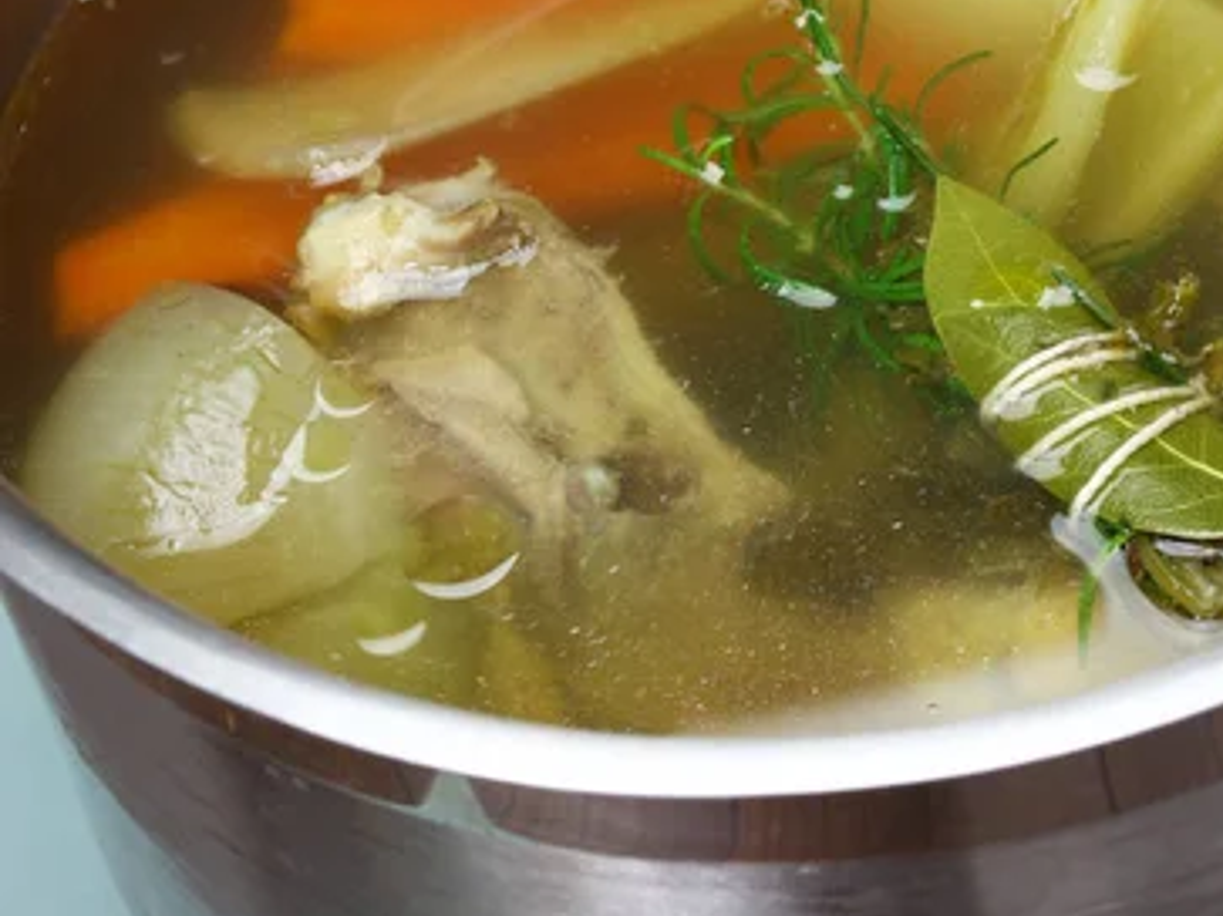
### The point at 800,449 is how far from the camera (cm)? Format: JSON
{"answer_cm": 71.5}

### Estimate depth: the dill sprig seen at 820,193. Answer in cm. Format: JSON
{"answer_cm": 74.7}

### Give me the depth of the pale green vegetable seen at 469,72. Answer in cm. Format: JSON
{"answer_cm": 79.3}

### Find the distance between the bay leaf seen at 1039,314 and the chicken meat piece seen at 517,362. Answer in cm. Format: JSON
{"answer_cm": 8.3}

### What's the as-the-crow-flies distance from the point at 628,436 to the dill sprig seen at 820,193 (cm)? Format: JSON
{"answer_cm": 5.5}

